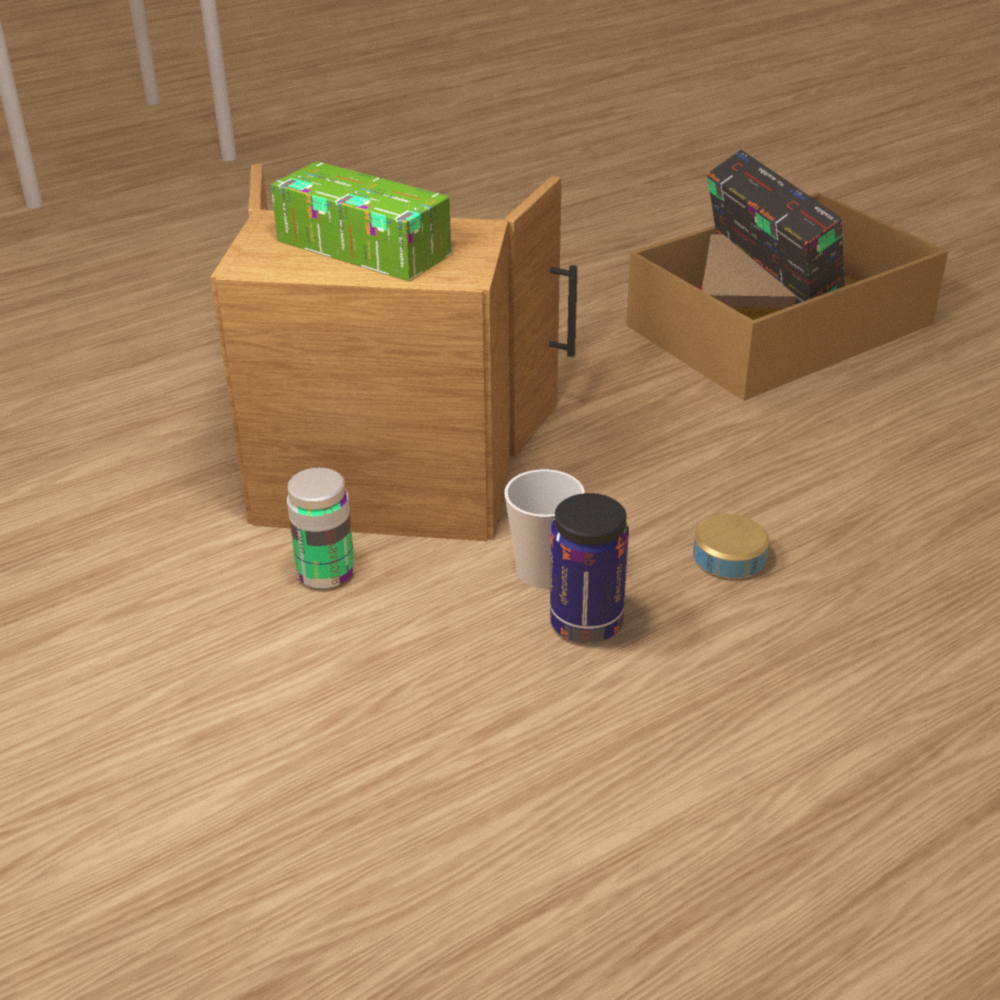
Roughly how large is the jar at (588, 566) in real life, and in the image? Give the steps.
True span ≈ 16.1 cm
Opposite edges: (587, 642), (590, 493)
Span in pixels = √((590 - 587)² + (642 - 493)²) = 149 px
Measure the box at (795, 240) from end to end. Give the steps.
True span ≈ 24.3 cm
Opposite edges: (714, 168), (844, 284)
Span in pixels = √((844 - 714)² + (284 - 168)²) = 174 px
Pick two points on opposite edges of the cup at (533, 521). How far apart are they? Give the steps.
True span ≈ 11.9 cm
Opposite edges: (516, 568), (552, 470)
Span in pixels = √((552 - 516)² + (568 - 470)²) = 104 px
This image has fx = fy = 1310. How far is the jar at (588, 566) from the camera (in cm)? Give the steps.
Depth = focal length · true span / span in pixels = 1310 · 16.1 / 149 = 141.6 cm
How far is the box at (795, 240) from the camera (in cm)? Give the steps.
Depth = focal length · true span / span in pixels = 1310 · 24.3 / 174 = 182.9 cm
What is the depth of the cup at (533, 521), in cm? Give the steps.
Depth = focal length · true span / span in pixels = 1310 · 11.9 / 104 = 149.9 cm
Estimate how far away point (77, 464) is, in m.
1.698
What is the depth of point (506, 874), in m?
1.172
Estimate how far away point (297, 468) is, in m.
1.529
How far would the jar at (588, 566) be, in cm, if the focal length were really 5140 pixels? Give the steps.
Depth = focal length · true span / span in pixels = 5140 · 16.1 / 149 = 555.4 cm
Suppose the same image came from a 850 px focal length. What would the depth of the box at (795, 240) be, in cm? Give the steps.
Depth = focal length · true span / span in pixels = 850 · 24.3 / 174 = 118.7 cm
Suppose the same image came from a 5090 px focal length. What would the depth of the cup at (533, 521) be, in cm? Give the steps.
Depth = focal length · true span / span in pixels = 5090 · 11.9 / 104 = 582.4 cm
